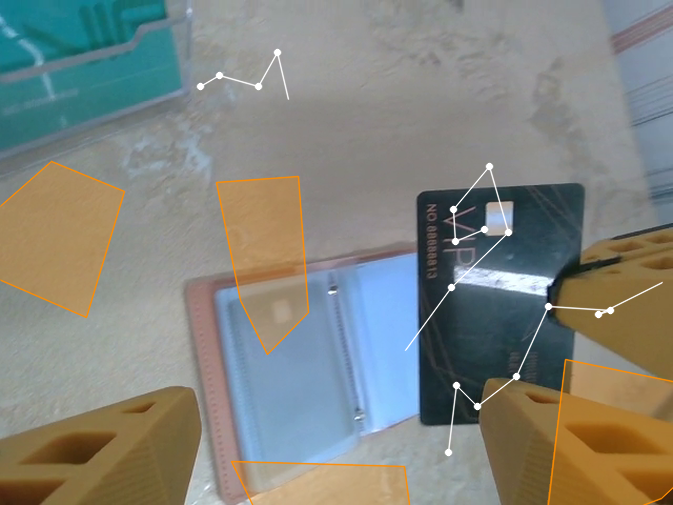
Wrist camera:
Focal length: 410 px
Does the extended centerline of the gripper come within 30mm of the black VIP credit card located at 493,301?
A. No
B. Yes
A. No
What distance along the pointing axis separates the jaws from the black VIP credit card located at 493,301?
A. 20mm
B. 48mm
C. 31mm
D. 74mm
B. 48mm
